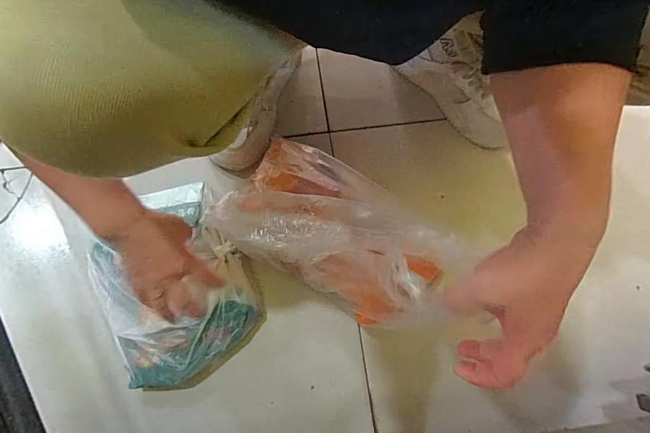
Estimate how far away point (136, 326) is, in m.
0.489
